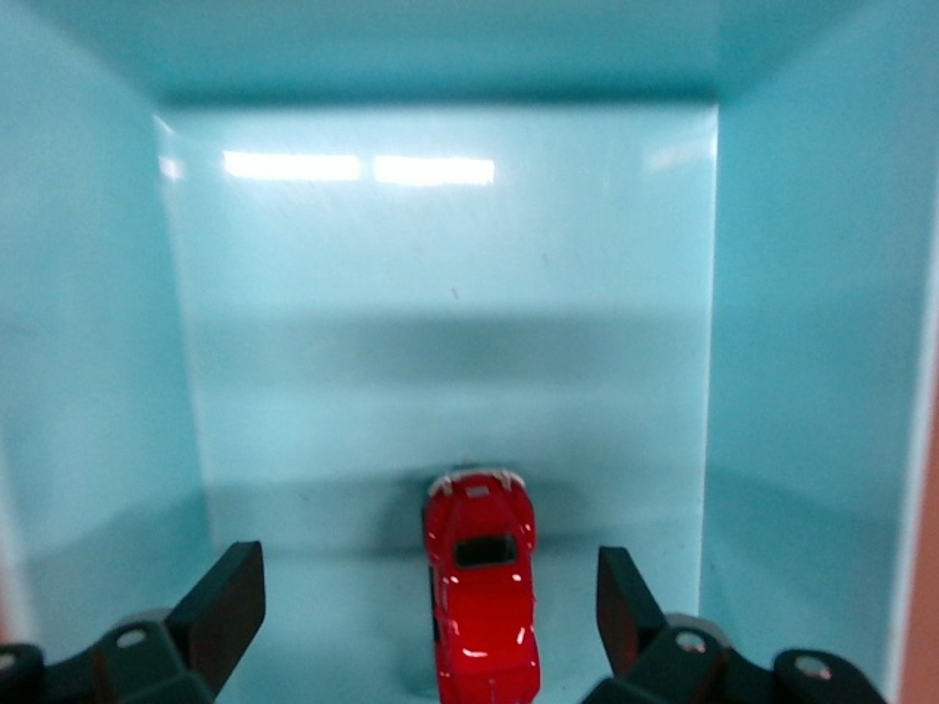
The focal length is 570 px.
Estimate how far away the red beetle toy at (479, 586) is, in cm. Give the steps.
True size ≈ 3.9 cm
Opposite edges: (432, 588), (533, 585)
Size in the image = sqrt((533 - 432)^2 + (588 - 585)^2) = 101 px
Distance from the camera = focal length * true size / size in the image = 570 * 3.9 / 101 = 22.0 cm
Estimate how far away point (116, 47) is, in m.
0.168
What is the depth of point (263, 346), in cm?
22.9
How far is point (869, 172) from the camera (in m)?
0.158
